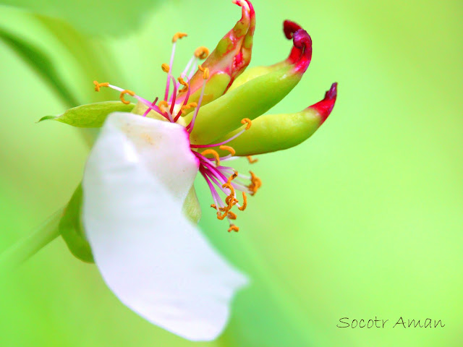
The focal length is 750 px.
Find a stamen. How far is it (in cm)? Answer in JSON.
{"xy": [226, 140], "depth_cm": 13.0}
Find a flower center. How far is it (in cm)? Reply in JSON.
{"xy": [206, 151], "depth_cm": 12.8}
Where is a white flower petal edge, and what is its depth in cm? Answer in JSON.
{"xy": [153, 228], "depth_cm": 10.2}
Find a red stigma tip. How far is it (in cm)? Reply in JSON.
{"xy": [301, 50], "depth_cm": 12.7}
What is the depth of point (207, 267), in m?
0.10
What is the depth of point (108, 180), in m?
0.10
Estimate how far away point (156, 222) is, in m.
0.10
